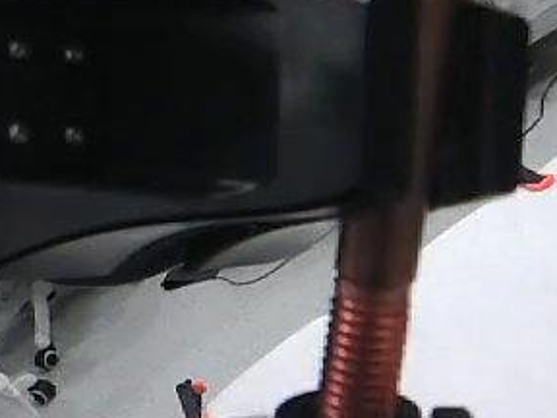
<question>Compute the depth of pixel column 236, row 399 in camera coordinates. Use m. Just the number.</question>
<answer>0.655</answer>
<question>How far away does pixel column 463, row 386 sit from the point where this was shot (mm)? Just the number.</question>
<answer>549</answer>
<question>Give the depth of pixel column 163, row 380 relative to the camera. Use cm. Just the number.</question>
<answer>192.6</answer>
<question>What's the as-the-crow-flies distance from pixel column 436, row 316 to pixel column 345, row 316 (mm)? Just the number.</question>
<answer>528</answer>
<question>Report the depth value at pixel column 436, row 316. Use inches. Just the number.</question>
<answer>24.3</answer>
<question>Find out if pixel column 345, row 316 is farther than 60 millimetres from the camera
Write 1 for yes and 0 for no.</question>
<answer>1</answer>
